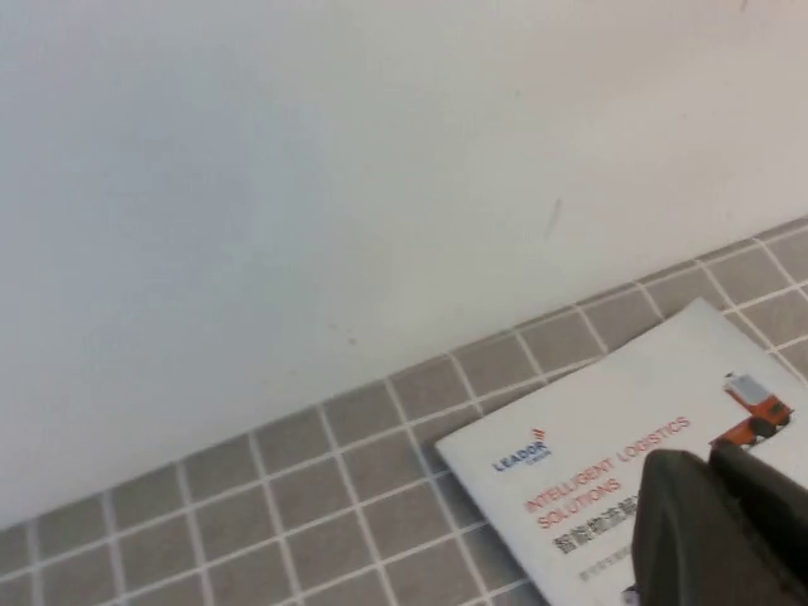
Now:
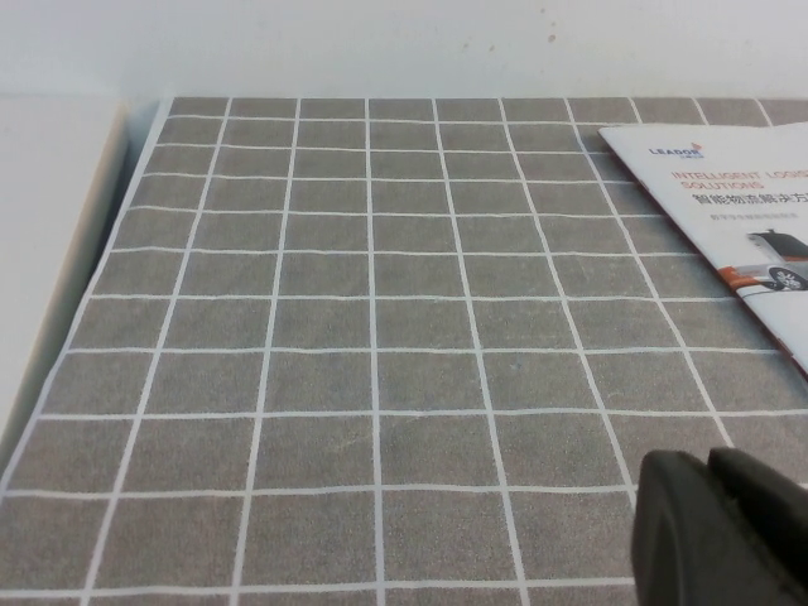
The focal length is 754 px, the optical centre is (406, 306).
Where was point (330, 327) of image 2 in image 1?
out of view
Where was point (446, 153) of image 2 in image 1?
[287, 538]
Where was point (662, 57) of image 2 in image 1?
[473, 312]
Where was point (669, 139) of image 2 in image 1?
[510, 430]
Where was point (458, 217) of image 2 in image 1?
out of view
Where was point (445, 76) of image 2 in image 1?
[257, 410]
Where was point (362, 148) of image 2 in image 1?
[196, 570]
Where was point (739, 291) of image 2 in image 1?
out of view
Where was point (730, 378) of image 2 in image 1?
out of view
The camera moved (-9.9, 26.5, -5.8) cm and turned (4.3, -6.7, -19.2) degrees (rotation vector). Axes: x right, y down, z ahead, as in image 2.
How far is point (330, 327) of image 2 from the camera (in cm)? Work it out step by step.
Same point in image 1: out of view, so can't triangulate
Depth by eye ≈ 37.9 cm
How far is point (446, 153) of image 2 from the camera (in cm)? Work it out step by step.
Same point in image 1: (287, 538)
Lens distortion: small
Corrected for the turn = (287, 538) rotated by (-4.3, 6.7, 19.2) degrees = (294, 557)
Disparity in y = 557 − 153 = 404 px
Pixels from centre = 557 − 306 = 251 px
Depth = (focal length × move down − pixels from centre × move ahead) ÷ disparity = (754 × 26.5 − 251 × (-5.8)) ÷ 404 = (19981 − (-1455.8)) ÷ 404 = 21436.8 ÷ 404 = 53.1 cm
